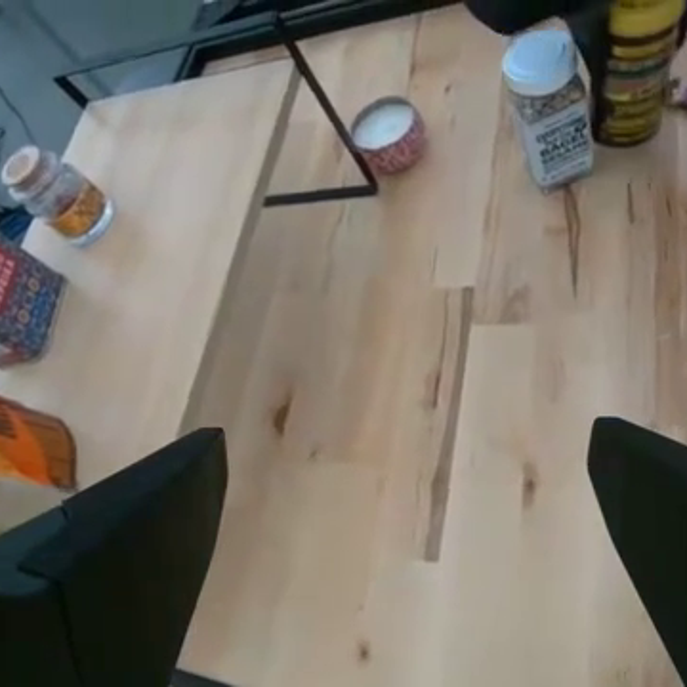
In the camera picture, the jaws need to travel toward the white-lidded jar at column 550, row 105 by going up.
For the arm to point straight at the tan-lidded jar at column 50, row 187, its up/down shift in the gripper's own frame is 20 millimeters up.
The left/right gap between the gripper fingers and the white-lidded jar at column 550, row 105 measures 114 millimeters right.
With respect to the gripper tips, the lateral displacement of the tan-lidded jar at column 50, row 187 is 200 millimeters left.
